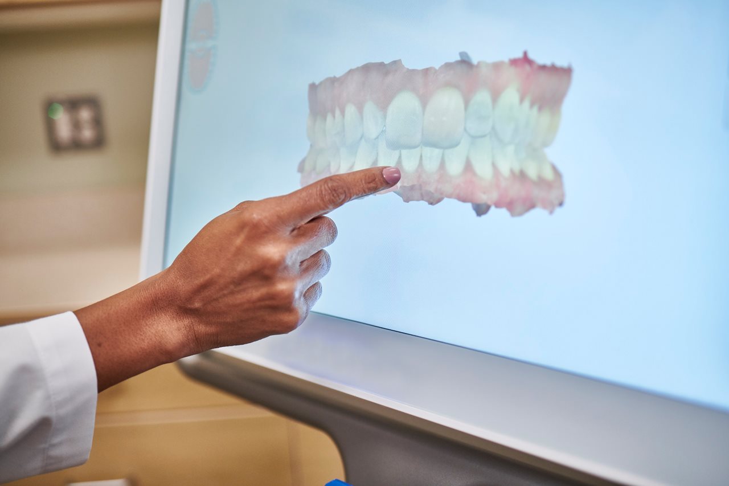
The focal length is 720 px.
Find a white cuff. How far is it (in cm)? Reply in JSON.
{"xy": [67, 388], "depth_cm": 50.0}
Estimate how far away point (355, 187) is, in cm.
48.1
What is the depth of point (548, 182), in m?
0.44
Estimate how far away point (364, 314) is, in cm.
54.3
